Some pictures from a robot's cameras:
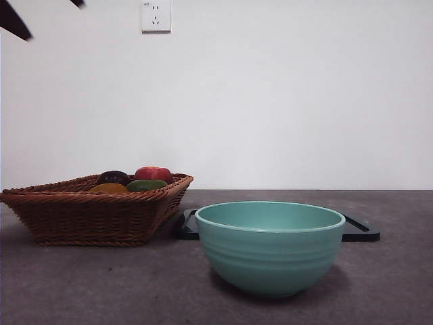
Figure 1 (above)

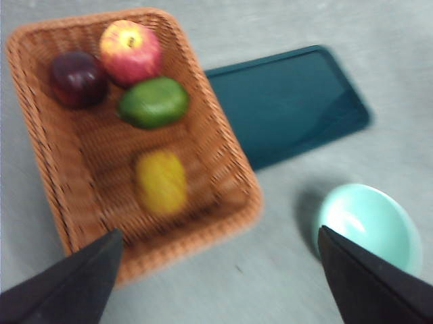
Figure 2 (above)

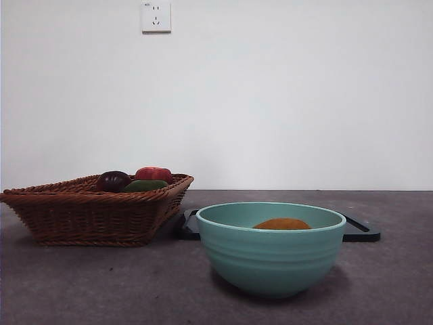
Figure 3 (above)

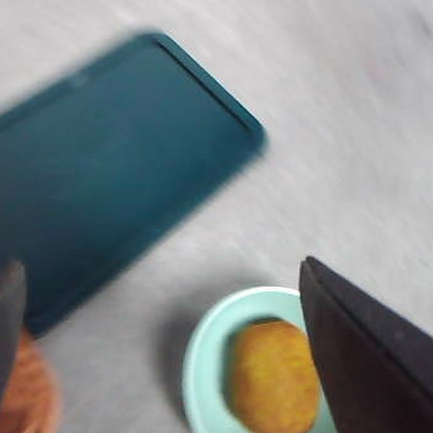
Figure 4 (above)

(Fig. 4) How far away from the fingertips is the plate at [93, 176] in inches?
12.9
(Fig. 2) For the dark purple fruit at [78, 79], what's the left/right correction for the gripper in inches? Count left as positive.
+6.0
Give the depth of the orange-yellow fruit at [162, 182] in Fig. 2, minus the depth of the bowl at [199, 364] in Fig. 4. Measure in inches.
-2.9
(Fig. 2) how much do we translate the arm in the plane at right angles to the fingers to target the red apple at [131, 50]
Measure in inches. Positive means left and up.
(+4.0, +2.7)
